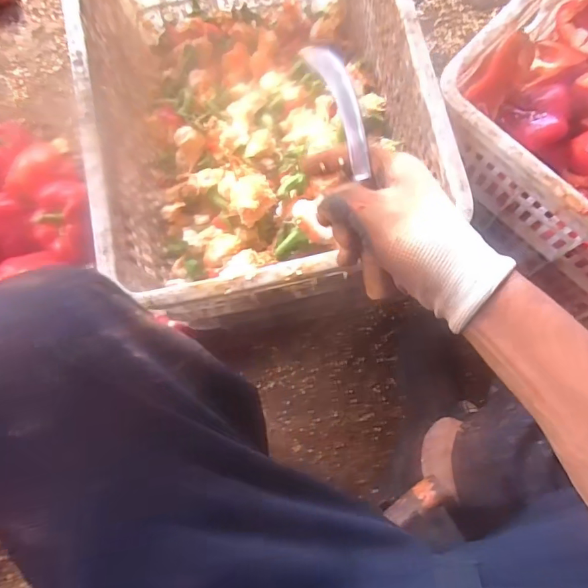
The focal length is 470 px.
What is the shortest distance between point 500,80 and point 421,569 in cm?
47.1

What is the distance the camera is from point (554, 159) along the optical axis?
0.515 metres

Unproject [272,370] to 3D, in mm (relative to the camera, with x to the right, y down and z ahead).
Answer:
(-28, 117, 709)

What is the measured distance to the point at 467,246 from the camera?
0.283 metres

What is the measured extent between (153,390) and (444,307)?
0.191 m

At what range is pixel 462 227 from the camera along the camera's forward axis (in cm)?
29.1

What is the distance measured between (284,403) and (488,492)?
1.015 ft

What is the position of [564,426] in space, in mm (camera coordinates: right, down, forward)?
(166, 81, 272)

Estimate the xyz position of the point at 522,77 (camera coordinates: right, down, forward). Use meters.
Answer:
(0.248, -0.232, 0.495)

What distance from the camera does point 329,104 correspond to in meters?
0.620

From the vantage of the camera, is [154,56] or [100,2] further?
[154,56]

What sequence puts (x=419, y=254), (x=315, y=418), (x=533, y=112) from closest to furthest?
(x=419, y=254) < (x=533, y=112) < (x=315, y=418)

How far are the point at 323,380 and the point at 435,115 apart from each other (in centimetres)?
40.6

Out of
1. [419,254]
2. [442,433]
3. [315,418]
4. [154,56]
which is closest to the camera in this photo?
[419,254]

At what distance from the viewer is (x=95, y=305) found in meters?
0.294

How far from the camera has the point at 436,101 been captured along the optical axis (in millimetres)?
455

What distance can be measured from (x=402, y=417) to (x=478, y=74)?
1.454 ft

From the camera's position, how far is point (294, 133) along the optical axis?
1.855 ft

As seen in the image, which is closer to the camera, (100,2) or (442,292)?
(442,292)

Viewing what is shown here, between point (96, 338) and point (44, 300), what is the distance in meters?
0.035

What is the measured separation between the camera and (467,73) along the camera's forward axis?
47.0cm

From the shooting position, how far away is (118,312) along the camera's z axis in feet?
0.994

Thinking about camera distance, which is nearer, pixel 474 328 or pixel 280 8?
pixel 474 328
